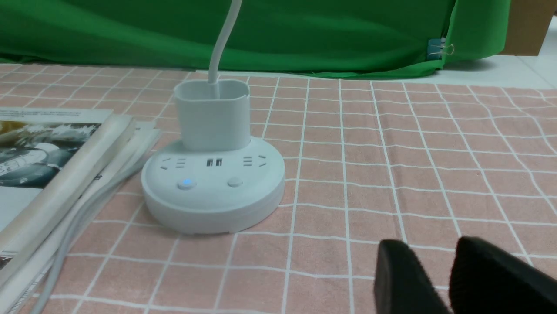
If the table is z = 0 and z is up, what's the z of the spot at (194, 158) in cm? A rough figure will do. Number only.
3
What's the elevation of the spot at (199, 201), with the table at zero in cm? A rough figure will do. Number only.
3
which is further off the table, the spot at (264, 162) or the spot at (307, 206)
spot at (264, 162)
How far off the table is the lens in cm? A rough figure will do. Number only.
24
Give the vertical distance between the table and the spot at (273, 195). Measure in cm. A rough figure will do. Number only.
2
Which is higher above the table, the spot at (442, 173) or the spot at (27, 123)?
spot at (27, 123)
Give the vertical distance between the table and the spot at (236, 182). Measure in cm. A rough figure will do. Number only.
3
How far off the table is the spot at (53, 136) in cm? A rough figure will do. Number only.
4
